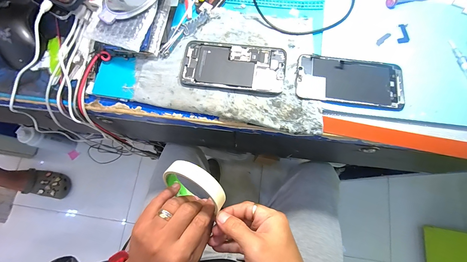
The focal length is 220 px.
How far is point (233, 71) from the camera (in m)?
0.35
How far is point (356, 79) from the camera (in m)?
0.34
